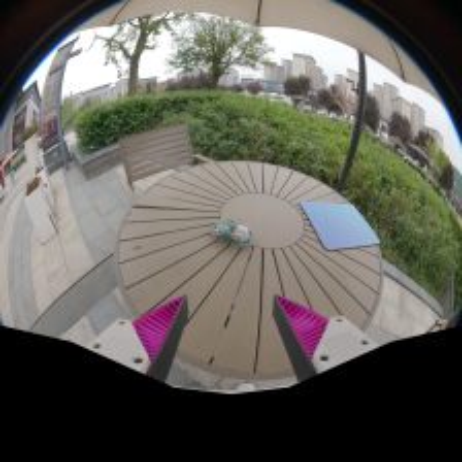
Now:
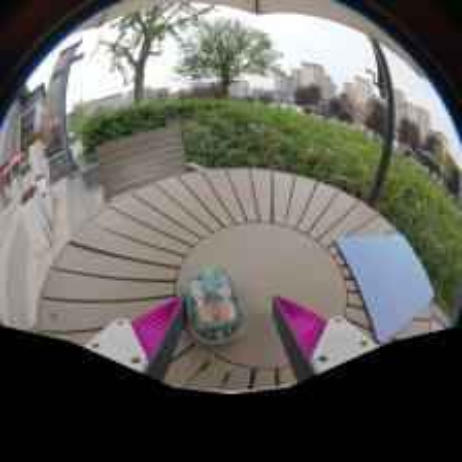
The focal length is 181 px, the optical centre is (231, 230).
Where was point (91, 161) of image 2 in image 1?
[90, 152]
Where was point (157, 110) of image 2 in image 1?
[153, 102]
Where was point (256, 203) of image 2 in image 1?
[254, 182]
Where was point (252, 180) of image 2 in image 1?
[250, 169]
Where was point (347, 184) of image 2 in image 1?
[326, 173]
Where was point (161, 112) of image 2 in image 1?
[156, 104]
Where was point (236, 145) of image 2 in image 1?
[228, 137]
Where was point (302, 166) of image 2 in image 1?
[287, 156]
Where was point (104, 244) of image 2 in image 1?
[166, 204]
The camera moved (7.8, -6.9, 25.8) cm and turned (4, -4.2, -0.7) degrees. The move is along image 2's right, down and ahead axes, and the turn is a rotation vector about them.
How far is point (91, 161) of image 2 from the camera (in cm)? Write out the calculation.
In image 1: (90, 152)
Lens distortion: too large to triangulate
Depth by eye ≈ 219.4 cm
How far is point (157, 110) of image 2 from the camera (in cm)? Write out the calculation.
In image 1: (153, 102)
Lens distortion: too large to triangulate
Depth by eye ≈ 255.2 cm
